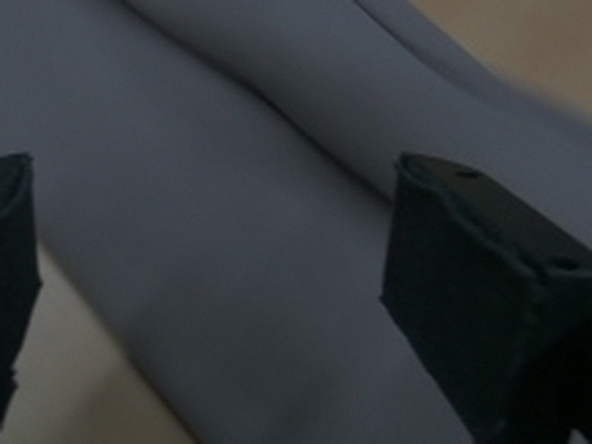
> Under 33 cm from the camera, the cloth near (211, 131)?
yes
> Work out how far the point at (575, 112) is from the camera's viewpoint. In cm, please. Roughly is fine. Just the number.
17
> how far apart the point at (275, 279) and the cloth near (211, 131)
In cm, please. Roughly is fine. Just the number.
4
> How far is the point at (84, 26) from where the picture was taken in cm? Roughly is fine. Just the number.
16
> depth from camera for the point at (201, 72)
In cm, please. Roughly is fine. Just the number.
15
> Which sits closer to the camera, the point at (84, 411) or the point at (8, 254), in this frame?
point at (8, 254)
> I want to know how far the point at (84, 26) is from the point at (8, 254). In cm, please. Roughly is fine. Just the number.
9
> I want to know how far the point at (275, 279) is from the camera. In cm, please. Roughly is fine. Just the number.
12
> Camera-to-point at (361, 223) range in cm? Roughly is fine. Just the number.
13
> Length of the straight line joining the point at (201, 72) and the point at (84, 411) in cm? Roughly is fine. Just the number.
8
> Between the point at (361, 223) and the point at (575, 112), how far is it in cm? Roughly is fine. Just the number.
7
